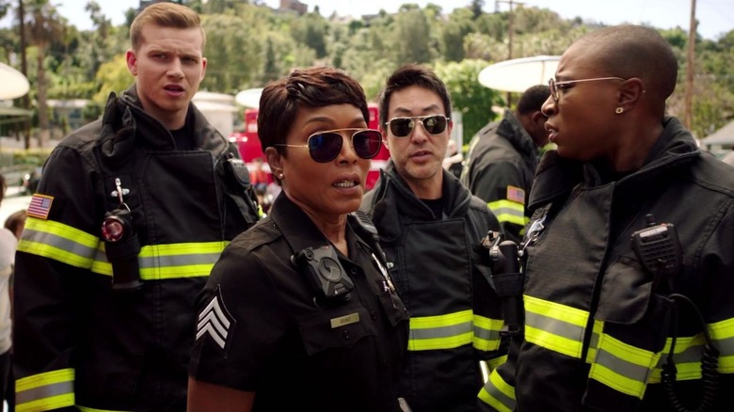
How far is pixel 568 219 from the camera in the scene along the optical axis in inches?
91.0

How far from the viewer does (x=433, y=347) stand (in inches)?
120

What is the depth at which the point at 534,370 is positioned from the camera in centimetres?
221

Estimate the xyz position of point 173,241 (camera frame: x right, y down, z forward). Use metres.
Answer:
(-0.80, 0.15, 2.90)

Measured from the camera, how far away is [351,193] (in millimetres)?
2076

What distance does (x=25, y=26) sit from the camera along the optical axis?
52625 millimetres

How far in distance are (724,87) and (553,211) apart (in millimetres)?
52101

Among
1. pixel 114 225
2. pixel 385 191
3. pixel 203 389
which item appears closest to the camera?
pixel 203 389

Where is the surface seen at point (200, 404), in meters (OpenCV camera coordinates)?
(-0.43, 0.52, 1.82)

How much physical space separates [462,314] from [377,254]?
2.82 feet

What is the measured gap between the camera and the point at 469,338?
123 inches

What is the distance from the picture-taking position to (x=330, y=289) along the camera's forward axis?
1.88m

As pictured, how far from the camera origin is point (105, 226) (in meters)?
2.71

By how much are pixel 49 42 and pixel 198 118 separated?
57.1 m

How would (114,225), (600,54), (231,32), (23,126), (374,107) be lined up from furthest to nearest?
(231,32), (23,126), (374,107), (114,225), (600,54)

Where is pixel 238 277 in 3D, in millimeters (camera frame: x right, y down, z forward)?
(-334, 187, 1819)

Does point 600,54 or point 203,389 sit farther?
point 600,54

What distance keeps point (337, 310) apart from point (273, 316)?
18 centimetres

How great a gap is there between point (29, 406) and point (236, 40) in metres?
72.4

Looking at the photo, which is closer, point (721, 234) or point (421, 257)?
point (721, 234)

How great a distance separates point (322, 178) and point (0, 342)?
3591mm

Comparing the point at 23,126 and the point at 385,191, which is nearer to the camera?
the point at 385,191

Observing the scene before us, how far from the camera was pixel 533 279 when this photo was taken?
2.34m
